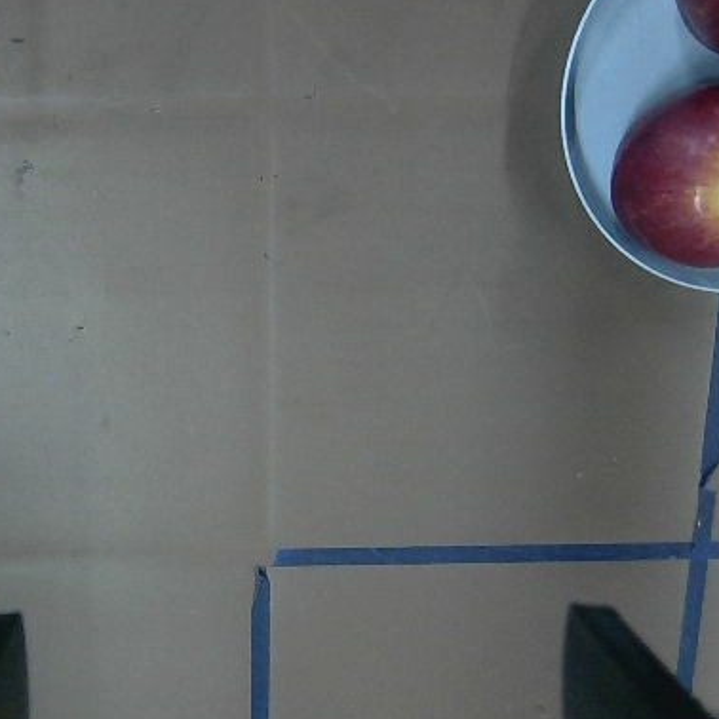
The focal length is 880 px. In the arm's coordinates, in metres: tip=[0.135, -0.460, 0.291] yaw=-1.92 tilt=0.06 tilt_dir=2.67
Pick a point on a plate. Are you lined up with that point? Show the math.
Plate: pixel (636, 56)
Where the gripper would land: (254, 339)
Error right in the picture ≈ 0.181 m
Error up in the picture ≈ 0.134 m
Picture right, in the arm's axes = (cos(yaw), sin(yaw)) = (cos(-1.92), sin(-1.92)) = (-0.342, -0.940)
Picture up, in the arm's axes = (-sin(yaw), cos(yaw)) = (0.940, -0.342)
Move = error right · picture right + error up · picture up = 0.181 · (-0.342, -0.940) + 0.134 · (0.940, -0.342) = (0.064, -0.216) m
New position = tip + move = (0.135, -0.460) + (0.064, -0.216) = (0.199, -0.676) m
Distance to move = √(0.064² + (-0.216)²) = 0.225 m
Lined up (within 0.02 m)? 0.225 ≥ 0.02, so no
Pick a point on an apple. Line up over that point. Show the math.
Apple: pixel (718, 170)
Where the gripper would land: (254, 339)
Error right in the picture ≈ 0.190 m
Error up in the picture ≈ 0.081 m
Picture right, in the arm's axes = (cos(yaw), sin(yaw)) = (cos(-1.92), sin(-1.92)) = (-0.342, -0.940)
Picture up, in the arm's axes = (-sin(yaw), cos(yaw)) = (0.940, -0.342)
Move = error right · picture right + error up · picture up = 0.190 · (-0.342, -0.940) + 0.081 · (0.940, -0.342) = (0.011, -0.206) m
New position = tip + move = (0.135, -0.460) + (0.011, -0.206) = (0.146, -0.666) m
Distance to move = √(0.011² + (-0.206)²) = 0.206 m
Lined up to begin with (within 0.02 m)? 0.206 ≥ 0.02, so no
